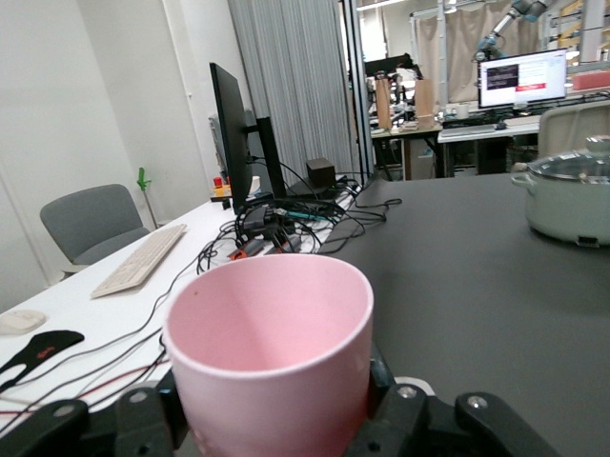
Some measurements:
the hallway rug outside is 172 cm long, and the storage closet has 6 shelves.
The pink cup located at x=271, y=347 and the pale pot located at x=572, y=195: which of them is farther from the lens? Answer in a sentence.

For the pink cup located at x=271, y=347 versus the pale pot located at x=572, y=195, the deeper object is the pale pot.

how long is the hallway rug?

172 cm

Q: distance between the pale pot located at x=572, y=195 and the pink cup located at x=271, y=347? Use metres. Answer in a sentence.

As the crow flies, the pale pot located at x=572, y=195 to the pink cup located at x=271, y=347 is 0.75 m.

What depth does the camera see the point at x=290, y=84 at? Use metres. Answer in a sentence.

In camera coordinates, the point at x=290, y=84 has a depth of 2.56 m.

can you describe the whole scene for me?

a black gripper is at the bottom of the view with a pink cup right in front of it, over a dark grey table. to the left there's a white desk with a keyboard, a mouse, a monitor and a tangle of cables, plus a grey chair. a pale pot with a lid sits on the right, and a lit screen and part of a robot arm are in the background.

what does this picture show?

it shows a pink cup at a robot gripper in a cluttered lab or office with desks, monitors and lots of cables.

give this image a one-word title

workspace

